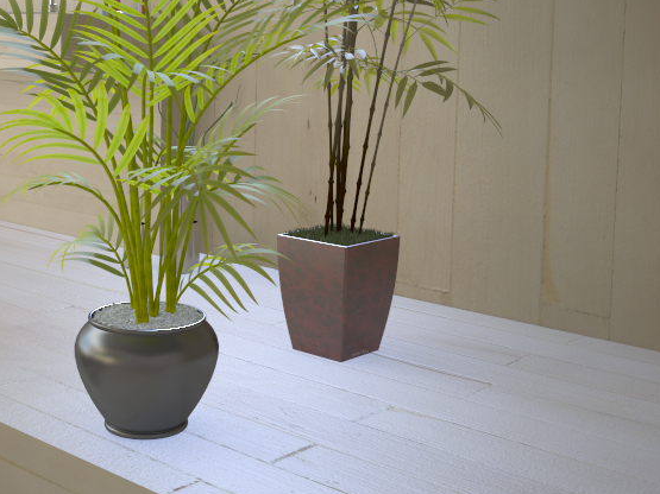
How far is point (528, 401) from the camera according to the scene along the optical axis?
2.16m

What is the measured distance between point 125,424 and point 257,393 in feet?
1.19

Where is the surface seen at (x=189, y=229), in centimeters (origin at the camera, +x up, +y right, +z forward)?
(3, -26, 191)

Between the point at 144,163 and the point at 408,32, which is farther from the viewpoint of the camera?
the point at 408,32

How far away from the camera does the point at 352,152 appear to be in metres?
3.04

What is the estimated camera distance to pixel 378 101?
2.96 m

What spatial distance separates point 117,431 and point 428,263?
1.27 metres

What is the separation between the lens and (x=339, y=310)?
2.32 meters

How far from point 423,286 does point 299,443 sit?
113 centimetres

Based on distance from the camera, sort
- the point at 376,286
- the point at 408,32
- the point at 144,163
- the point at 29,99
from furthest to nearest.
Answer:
1. the point at 29,99
2. the point at 408,32
3. the point at 376,286
4. the point at 144,163

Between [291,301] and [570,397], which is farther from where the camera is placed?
[291,301]

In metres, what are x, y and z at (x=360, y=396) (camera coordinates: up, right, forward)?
(-0.30, 0.06, 2.15)

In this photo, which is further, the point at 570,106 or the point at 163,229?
the point at 570,106

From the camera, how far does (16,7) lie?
1907 millimetres

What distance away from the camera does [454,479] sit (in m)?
1.77

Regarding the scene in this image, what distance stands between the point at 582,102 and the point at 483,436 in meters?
0.99

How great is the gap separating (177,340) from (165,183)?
27 centimetres

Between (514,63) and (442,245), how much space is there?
20.9 inches

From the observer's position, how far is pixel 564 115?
103 inches

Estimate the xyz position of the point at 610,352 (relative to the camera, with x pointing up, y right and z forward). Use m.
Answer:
(-0.24, 0.65, 2.54)

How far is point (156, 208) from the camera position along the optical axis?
11.2ft

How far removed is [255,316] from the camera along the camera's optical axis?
107 inches

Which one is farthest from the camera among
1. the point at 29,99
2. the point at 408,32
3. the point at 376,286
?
the point at 29,99
